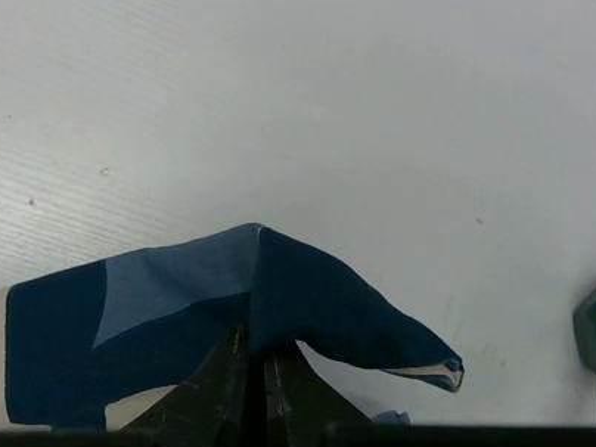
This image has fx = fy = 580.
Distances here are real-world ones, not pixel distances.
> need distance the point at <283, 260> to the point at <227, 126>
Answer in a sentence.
Taking depth into account, the point at <283, 260> and the point at <227, 126> are 17.4 cm apart.
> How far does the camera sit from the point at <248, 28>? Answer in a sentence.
The point at <248, 28> has a depth from the camera of 31.6 cm.
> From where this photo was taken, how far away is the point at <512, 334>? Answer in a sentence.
In this image, the depth of the point at <512, 334> is roughly 34.2 cm.
